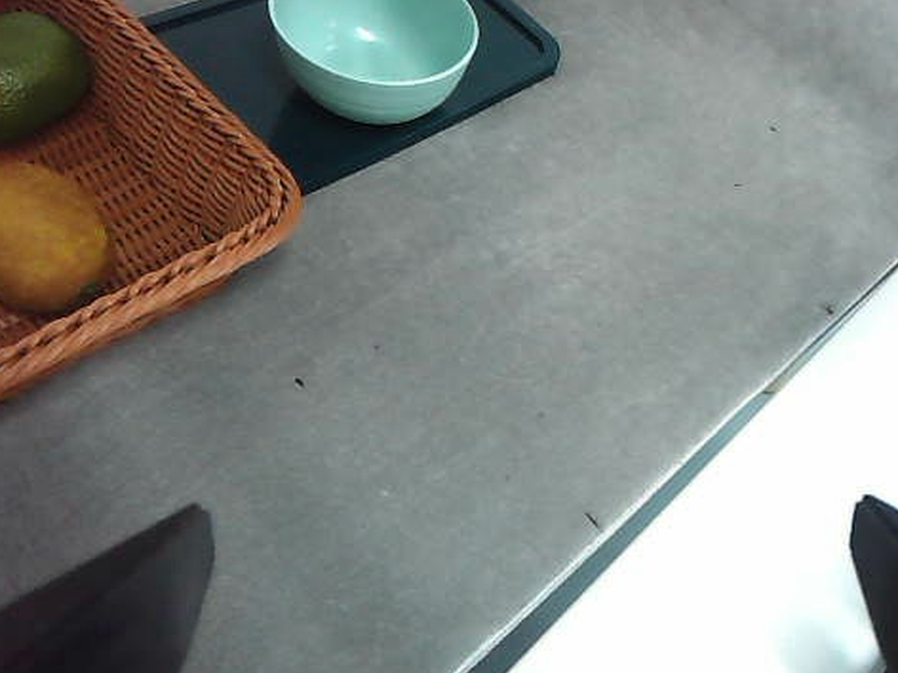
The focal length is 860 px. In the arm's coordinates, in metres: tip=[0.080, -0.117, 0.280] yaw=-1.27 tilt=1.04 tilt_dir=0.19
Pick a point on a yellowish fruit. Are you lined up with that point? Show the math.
Yellowish fruit: at (37, 232)
Where the gripper would land if lowered straight down: below the picture
Gap right in the picture ≈ -0.181 m
Gap up in the picture ≈ 0.206 m
Picture right, in the arm's axes = (cos(yaw), sin(yaw)) = (cos(-1.27), sin(-1.27)) = (0.296, -0.955)
Picture up, in the arm's axes = (-sin(yaw), cos(yaw)) = (0.955, 0.296)
Move = gap right × picture right + gap up × picture up = -0.181 × (0.296, -0.955) + 0.206 × (0.955, 0.296) = (0.143, 0.234) m
New position = tip + move = (0.080, -0.117) + (0.143, 0.234) = (0.223, 0.117) m
Distance to move = √(0.143² + 0.234²) = 0.274 m
Lined up (within 0.02 m)? 0.274 ≥ 0.02, so no
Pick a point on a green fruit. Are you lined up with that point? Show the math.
Green fruit: at (6, 76)
Where the gripper would land if lowered straight down: below the picture
Gap right in the picture ≈ -0.224 m
Gap up in the picture ≈ 0.296 m
Picture right, in the arm's axes = (cos(yaw), sin(yaw)) = (cos(-1.27), sin(-1.27)) = (0.296, -0.955)
Picture up, in the arm's axes = (-sin(yaw), cos(yaw)) = (0.955, 0.296)
Move = gap right × picture right + gap up × picture up = -0.224 × (0.296, -0.955) + 0.296 × (0.955, 0.296) = (0.216, 0.302) m
New position = tip + move = (0.080, -0.117) + (0.216, 0.302) = (0.296, 0.185) m
Distance to move = √(0.216² + 0.302²) = 0.371 m
Lined up (within 0.02 m)? 0.371 ≥ 0.02, so no
